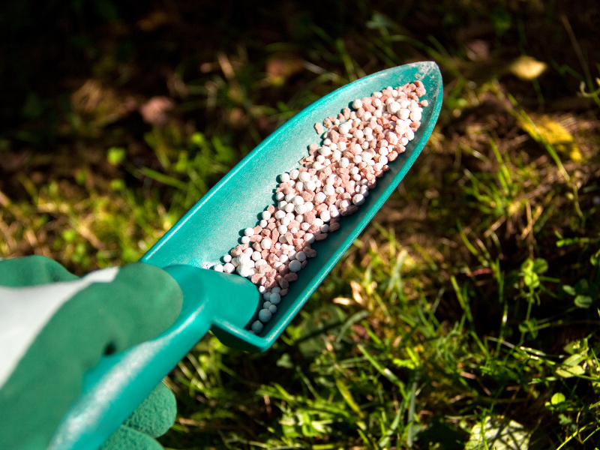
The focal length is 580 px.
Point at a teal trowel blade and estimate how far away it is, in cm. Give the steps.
Position in the image: (259, 194)
Opposite edges: (160, 266), (434, 64)
Span in pixels = sqrt((434 - 160)^2 + (266 - 64)^2) = 340 px
Actual span ≈ 15.3 cm
Depth = focal length * actual span / span in pixels = 580 * 15.3 / 340 = 26.1 cm
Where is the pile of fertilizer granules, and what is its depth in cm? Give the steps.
Position in the image: (325, 189)
Opposite edges: (253, 331), (415, 81)
Span in pixels = sqrt((415 - 253)^2 + (331 - 81)^2) = 298 px
Actual span ≈ 13.6 cm
Depth = focal length * actual span / span in pixels = 580 * 13.6 / 298 = 26.5 cm
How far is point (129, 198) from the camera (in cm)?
37.9
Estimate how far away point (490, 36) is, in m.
0.359
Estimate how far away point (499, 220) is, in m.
0.293
